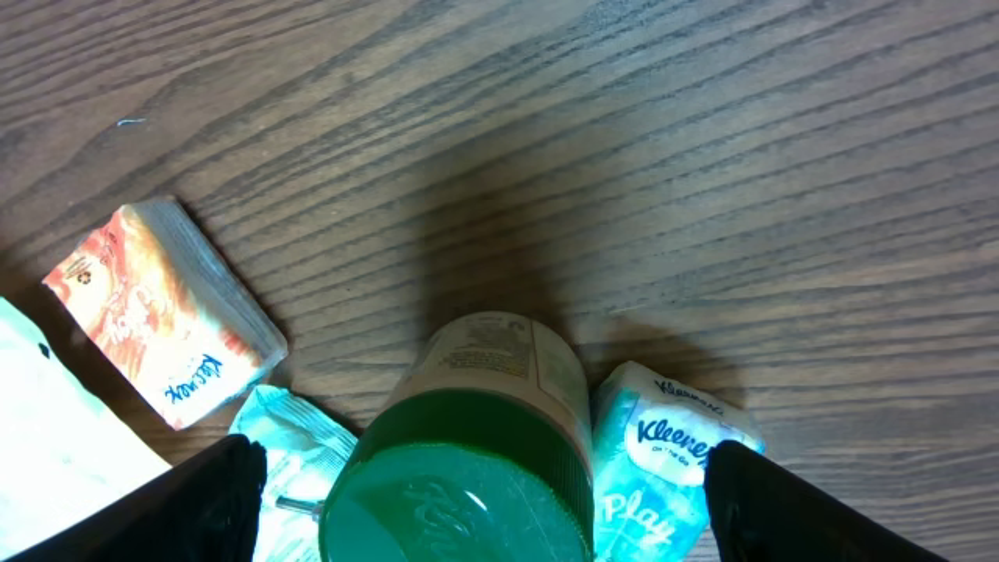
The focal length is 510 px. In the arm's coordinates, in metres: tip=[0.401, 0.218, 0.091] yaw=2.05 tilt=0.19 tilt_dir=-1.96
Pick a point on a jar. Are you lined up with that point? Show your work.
Jar: at (469, 467)
Going straight down, the gripper lands at: (505, 410)
Gap right in the image ≈ -0.007 m
Gap up in the image ≈ -0.007 m
Image right, in the arm's axes = (cos(yaw), sin(yaw)) = (cos(2.05), sin(2.05)) = (-0.461, 0.887)
Image up, in the arm's axes = (-sin(yaw), cos(yaw)) = (-0.887, -0.461)
Move = gap right × image right + gap up × image up = -0.007 × (-0.461, 0.887) + (-0.007) × (-0.887, -0.461) = (0.009, -0.003) m
New position = tip + move = (0.401, 0.218) + (0.009, -0.003) = (0.410, 0.215) m
Distance to move = √(0.009² + (-0.003)²) = 0.009 m
Lined up (within 0.02 m)? 0.009 < 0.02, so yes
